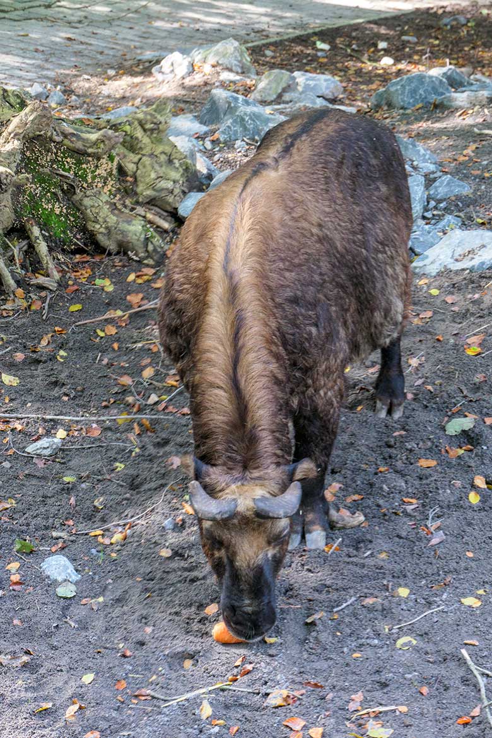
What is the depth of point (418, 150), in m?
8.13
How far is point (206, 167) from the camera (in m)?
8.12
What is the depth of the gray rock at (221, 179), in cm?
775.8
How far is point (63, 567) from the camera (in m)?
4.42
